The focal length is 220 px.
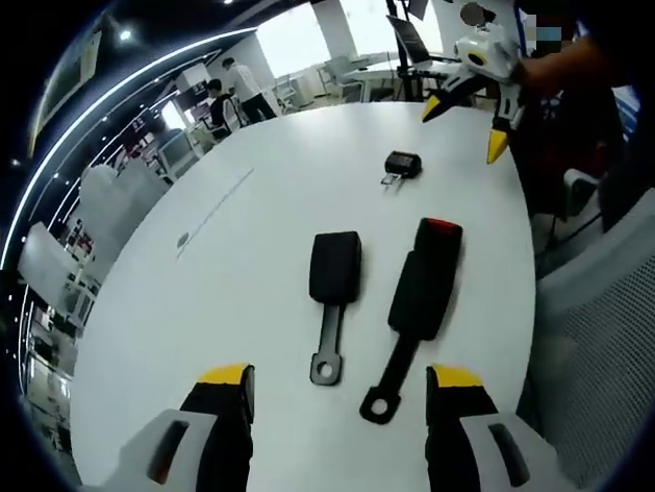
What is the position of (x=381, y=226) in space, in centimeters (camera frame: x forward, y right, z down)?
(27.7, 7.0, -2.5)

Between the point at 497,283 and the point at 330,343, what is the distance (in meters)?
0.19

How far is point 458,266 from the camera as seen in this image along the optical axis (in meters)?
0.21

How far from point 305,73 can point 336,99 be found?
1.03m

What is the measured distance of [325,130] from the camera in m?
0.56

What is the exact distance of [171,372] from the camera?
21.6cm

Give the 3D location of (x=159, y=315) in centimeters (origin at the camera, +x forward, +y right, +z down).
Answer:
(29.3, -30.0, 11.6)

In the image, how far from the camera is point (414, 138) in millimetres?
414

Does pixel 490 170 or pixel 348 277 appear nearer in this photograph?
pixel 348 277

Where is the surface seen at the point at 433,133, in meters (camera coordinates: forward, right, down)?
(0.413, 0.237, -0.259)

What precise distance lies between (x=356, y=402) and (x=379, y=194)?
27.5 centimetres

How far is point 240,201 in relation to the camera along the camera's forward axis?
42.7 centimetres

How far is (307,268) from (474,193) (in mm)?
266

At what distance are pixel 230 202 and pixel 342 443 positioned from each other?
0.46m

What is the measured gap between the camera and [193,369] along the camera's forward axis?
0.21 m

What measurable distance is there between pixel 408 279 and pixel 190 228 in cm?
46.7

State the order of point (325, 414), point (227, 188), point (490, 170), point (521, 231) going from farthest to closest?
point (227, 188), point (490, 170), point (521, 231), point (325, 414)

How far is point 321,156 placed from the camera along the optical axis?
449 millimetres

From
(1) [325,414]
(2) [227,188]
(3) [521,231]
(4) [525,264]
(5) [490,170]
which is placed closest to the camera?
(1) [325,414]

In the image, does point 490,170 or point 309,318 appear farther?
point 490,170

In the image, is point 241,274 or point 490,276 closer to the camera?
point 490,276

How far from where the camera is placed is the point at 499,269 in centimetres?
19.1

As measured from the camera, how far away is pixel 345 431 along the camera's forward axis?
5.56 inches
